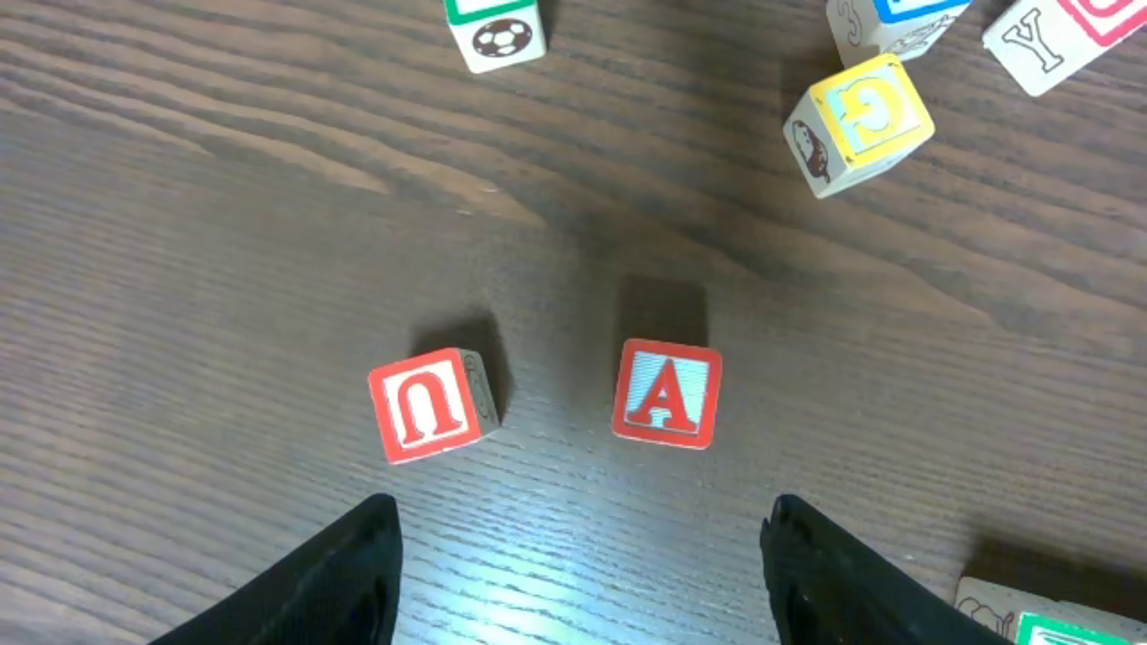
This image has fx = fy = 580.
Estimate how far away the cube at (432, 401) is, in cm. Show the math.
Real size ≈ 3.0 cm
Endpoints: (420, 357), (445, 450)
Apparent size = √((445 − 420)² + (450 − 357)²) = 96 px
Distance = focal length × real size / apparent size = 580 × 3.0 / 96 = 18.1 cm
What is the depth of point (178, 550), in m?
0.211
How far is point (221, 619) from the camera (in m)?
0.061
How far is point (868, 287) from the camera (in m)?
0.204
